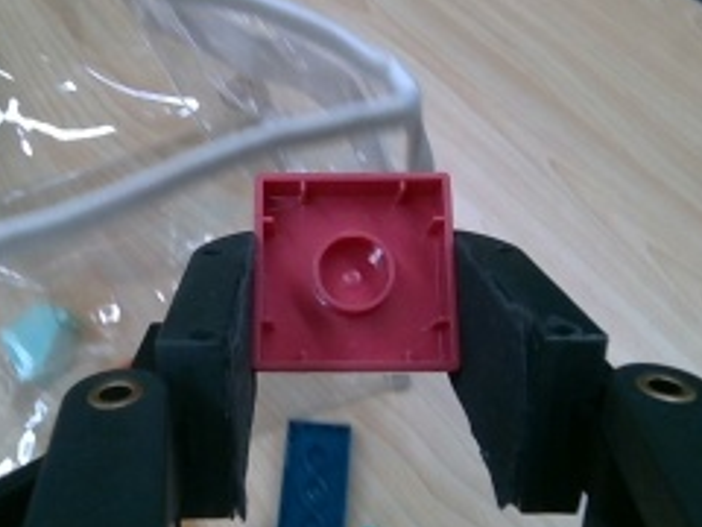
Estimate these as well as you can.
Question: Could you check which is nearer to the camera, the point at column 235, row 308 or the point at column 168, row 238?
(a) the point at column 168, row 238
(b) the point at column 235, row 308
Answer: b

Question: Say the depth of the point at column 106, row 256.
(a) 17.1 centimetres
(b) 36.5 centimetres
Answer: b

Question: Determine whether the point at column 451, row 264 is positioned farther from the camera than the point at column 639, row 379.
(a) Yes
(b) No
Answer: a

Question: Tell me which of the point at column 352, row 109 and the point at column 48, row 326 is more distant from the lens.
(a) the point at column 352, row 109
(b) the point at column 48, row 326
Answer: b

Question: What is the true 3D distance from the point at column 235, row 308 to the point at column 451, row 264?
(a) 3.8 centimetres
(b) 6.3 centimetres
(c) 1.4 centimetres
(d) 2.3 centimetres
Answer: a

